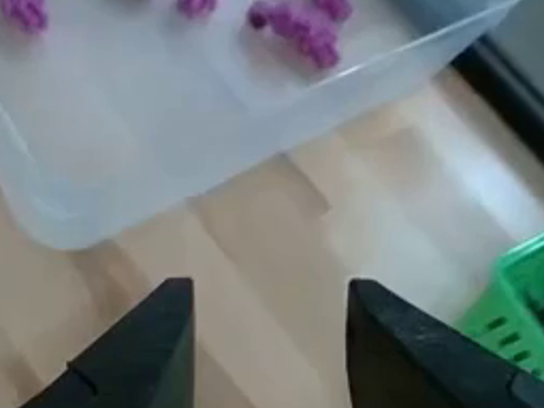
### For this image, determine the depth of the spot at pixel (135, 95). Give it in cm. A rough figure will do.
30 centimetres

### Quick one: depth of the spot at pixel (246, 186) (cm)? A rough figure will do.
30 centimetres

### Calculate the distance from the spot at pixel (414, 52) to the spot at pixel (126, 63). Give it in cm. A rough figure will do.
13 centimetres

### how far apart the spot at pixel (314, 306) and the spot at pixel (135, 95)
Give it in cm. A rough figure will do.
12 centimetres

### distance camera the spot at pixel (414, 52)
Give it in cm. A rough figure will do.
30 centimetres

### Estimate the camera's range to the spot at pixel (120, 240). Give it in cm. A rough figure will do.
27 centimetres

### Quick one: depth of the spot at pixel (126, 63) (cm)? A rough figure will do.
31 centimetres

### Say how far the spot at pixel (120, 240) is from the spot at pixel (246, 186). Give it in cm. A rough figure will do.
6 centimetres

